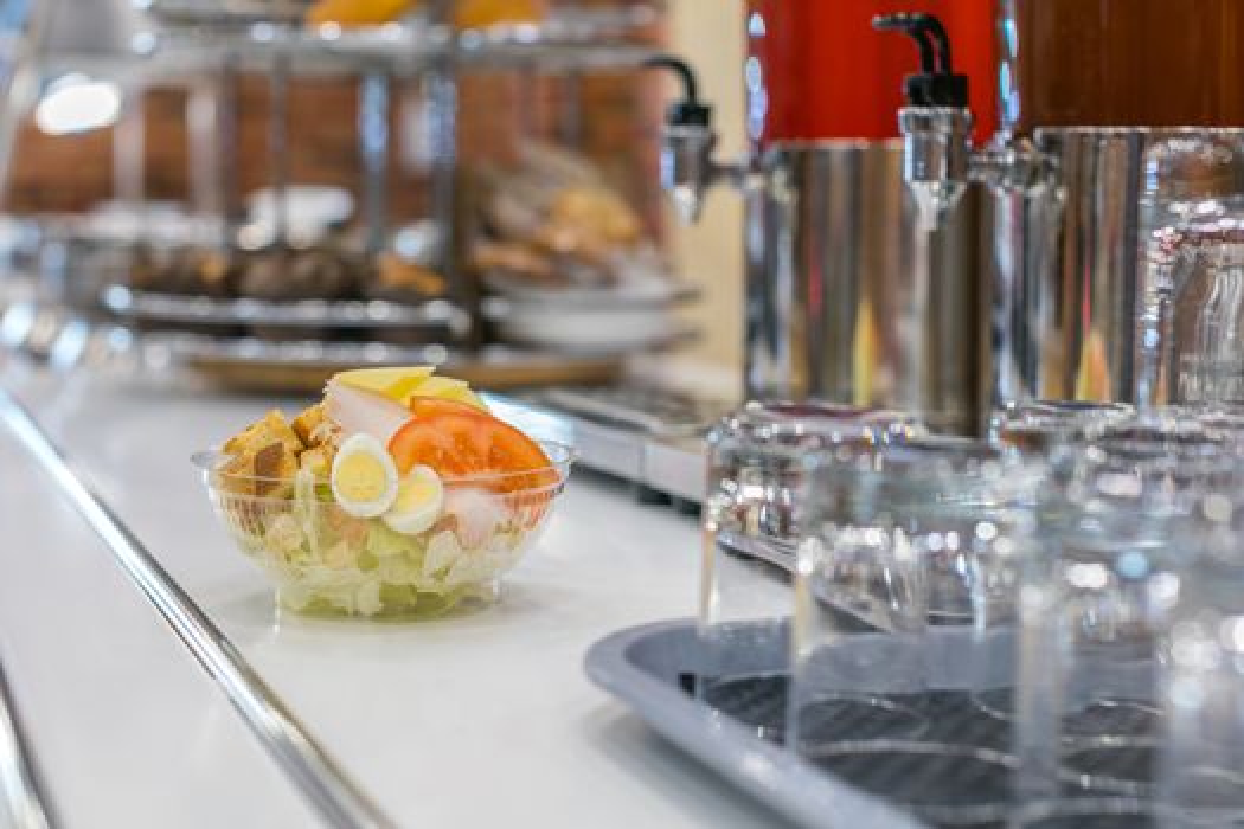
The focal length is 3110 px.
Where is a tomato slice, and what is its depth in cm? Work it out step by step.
Pixel: (470, 446)
Endpoints: (399, 429), (555, 472)
Size in the image = sqrt((555 - 399)^2 + (472 - 429)^2) = 162 px
Physical size: about 6.9 cm
Depth = focal length * physical size / size in the image = 3110 * 6.9 / 162 = 132.5 cm
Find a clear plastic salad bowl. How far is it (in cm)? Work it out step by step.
Pixel: (382, 553)
Endpoints: (235, 538), (539, 534)
Size in the image = sqrt((539 - 235)^2 + (538 - 534)^2) = 304 px
Physical size: about 12.8 cm
Depth = focal length * physical size / size in the image = 3110 * 12.8 / 304 = 130.9 cm
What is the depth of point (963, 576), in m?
1.154
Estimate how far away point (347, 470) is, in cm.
128.4
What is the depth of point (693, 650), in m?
1.184
